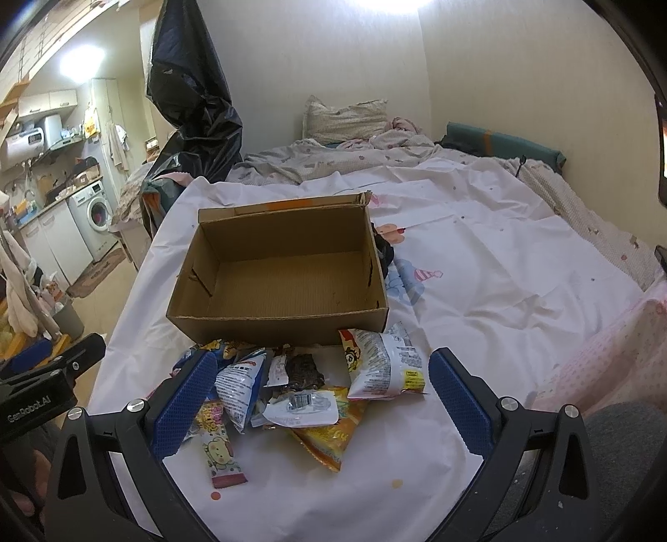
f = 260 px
From where this photo was taken, how far away is the point at (x=384, y=363)? In centimeters, please. Just the number.
=> 24.6
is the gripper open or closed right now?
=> the gripper is open, with its two jaws spread wide apart.
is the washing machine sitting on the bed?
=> no, it's in the kitchen area in the background.
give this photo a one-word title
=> snacks
